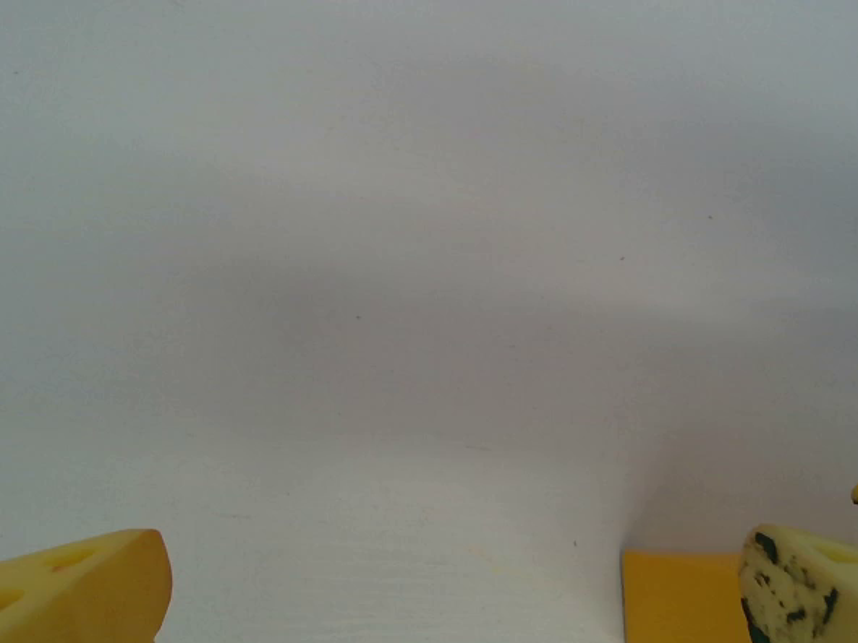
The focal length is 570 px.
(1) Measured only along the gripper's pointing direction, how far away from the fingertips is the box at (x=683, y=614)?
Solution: around 5.9 cm
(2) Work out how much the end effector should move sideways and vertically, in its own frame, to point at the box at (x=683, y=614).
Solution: 7.4 cm to the right, then 8.7 cm down
